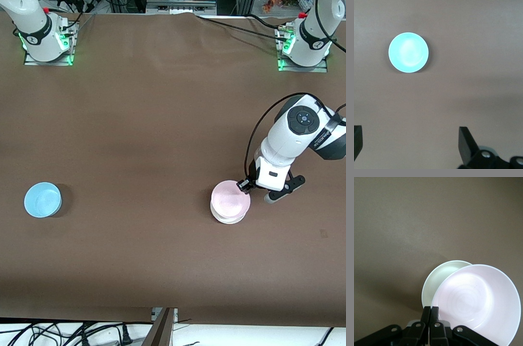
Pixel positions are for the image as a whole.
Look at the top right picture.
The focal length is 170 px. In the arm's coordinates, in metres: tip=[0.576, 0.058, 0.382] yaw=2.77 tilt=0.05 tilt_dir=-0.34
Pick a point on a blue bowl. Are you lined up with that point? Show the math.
Blue bowl: at (408, 52)
Going straight down, the gripper lands at: (424, 74)
Error right in the picture ≈ -0.051 m
Error up in the picture ≈ 0.073 m
Picture right, in the arm's axes = (cos(yaw), sin(yaw)) = (cos(2.77), sin(2.77)) = (-0.932, 0.363)
Picture up, in the arm's axes = (-sin(yaw), cos(yaw)) = (-0.363, -0.932)
Move = error right × picture right + error up × picture up = -0.051 × (-0.932, 0.363) + 0.073 × (-0.363, -0.932) = (0.021, -0.087) m
New position = tip + move = (0.576, 0.058) + (0.021, -0.087) = (0.597, -0.029) m
Distance to move = √(0.021² + (-0.087)²) = 0.089 m
Lined up (within 0.02 m)? 0.089 ≥ 0.02, so no
